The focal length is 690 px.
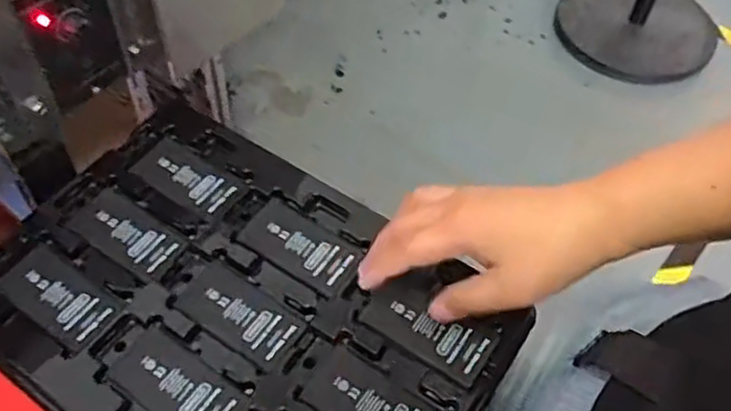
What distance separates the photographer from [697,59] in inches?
57.73

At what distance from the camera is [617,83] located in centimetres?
142.8

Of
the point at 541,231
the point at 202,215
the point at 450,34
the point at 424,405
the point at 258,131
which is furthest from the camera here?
the point at 450,34

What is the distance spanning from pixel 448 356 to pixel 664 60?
1.235 m

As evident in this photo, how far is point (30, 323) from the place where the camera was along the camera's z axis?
452mm

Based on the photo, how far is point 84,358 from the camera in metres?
0.434

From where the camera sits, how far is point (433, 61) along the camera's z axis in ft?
4.673

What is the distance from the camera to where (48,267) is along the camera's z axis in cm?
47.3

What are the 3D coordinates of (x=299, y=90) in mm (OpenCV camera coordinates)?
(-132, -228, 1364)

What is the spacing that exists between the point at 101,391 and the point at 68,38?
0.227 meters

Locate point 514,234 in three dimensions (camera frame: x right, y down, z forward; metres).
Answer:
(0.079, 0.015, 0.365)

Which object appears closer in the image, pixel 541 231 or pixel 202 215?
pixel 541 231

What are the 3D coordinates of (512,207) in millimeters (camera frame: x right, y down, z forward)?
(79, 1, 369)

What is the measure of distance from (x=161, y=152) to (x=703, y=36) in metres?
1.341

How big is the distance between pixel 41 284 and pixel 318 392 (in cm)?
20.6

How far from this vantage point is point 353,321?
1.470 ft

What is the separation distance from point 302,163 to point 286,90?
169 millimetres

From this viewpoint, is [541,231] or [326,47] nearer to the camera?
[541,231]

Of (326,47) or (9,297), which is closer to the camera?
(9,297)

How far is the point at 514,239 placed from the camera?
1.197 feet

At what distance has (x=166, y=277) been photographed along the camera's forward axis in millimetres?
473

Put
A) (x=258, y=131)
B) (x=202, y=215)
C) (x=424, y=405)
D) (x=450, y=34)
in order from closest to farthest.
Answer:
(x=424, y=405) < (x=202, y=215) < (x=258, y=131) < (x=450, y=34)

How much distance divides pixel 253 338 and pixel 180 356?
48 millimetres
